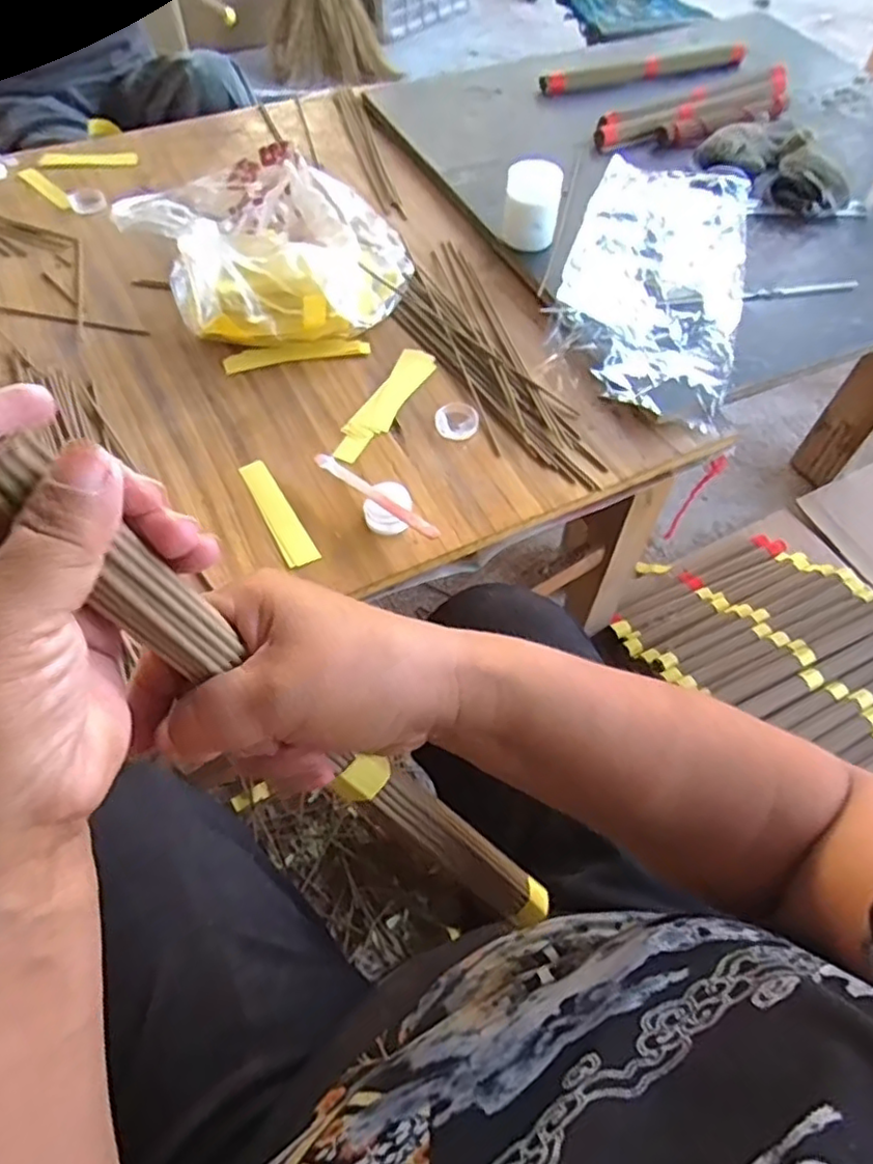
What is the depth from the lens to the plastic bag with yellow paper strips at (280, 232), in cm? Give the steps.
Edge pixels: (118, 228), (395, 230)
Physical span parallel to the image plane ≈ 27.8 cm
Span in the image = √((395 - 118)² + (230 - 228)²) = 277 px
Focal length ≈ 660 px
Distance = focal length × physical span / span in the image = 660 × 27.8 / 277 = 66.2 cm
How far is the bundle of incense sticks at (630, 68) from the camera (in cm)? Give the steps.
Edge pixels: (539, 88), (747, 52)
Physical span parallel to the image plane ≈ 30.6 cm
Span in the image = √((747 - 539)² + (88 - 52)²) = 211 px
Distance = focal length × physical span / span in the image = 660 × 30.6 / 211 = 95.7 cm
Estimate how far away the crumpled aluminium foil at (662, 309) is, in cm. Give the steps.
Edge pixels: (702, 173), (658, 420)
Physical span parallel to the image plane ≈ 25.9 cm
Span in the image = √((702 - 658)² + (420 - 173)²) = 251 px
Distance = focal length × physical span / span in the image = 660 × 25.9 / 251 = 68.1 cm
